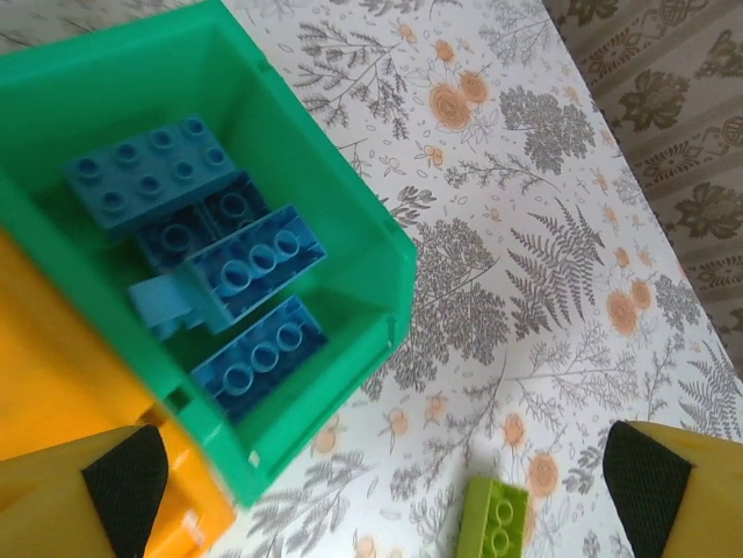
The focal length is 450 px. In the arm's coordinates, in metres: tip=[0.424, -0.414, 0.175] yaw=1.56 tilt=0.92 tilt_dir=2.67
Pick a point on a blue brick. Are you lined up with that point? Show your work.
Blue brick: at (130, 183)
Where the gripper would land if it went straight down: (249, 443)
Offset right in the picture ≈ -0.058 m
Offset up in the picture ≈ 0.101 m
Picture right, in the arm's axes = (cos(yaw), sin(yaw)) = (cos(1.56), sin(1.56)) = (0.011, 1.000)
Picture up, in the arm's axes = (-sin(yaw), cos(yaw)) = (-1.000, 0.011)
Move = offset right × picture right + offset up × picture up = -0.058 × (0.011, 1.000) + 0.101 × (-1.000, 0.011) = (-0.102, -0.057) m
New position = tip + move = (0.424, -0.414) + (-0.102, -0.057) = (0.322, -0.471) m
Distance to move = √((-0.102)² + (-0.057)²) = 0.117 m
Lined up (within 0.02 m)? 0.117 ≥ 0.02, so no
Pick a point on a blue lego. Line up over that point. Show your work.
Blue lego: at (257, 360)
Where the gripper would land if it went straight down: (249, 443)
Offset right in the picture ≈ 0.007 m
Offset up in the picture ≈ 0.037 m
Picture right, in the arm's axes = (cos(yaw), sin(yaw)) = (cos(1.56), sin(1.56)) = (0.011, 1.000)
Picture up, in the arm's axes = (-sin(yaw), cos(yaw)) = (-1.000, 0.011)
Move = offset right × picture right + offset up × picture up = 0.007 × (0.011, 1.000) + 0.037 × (-1.000, 0.011) = (-0.037, 0.007) m
New position = tip + move = (0.424, -0.414) + (-0.037, 0.007) = (0.387, -0.407) m
Distance to move = √((-0.037)² + 0.007²) = 0.038 m
Lined up before moving (within 0.02 m)? 0.038 ≥ 0.02, so no
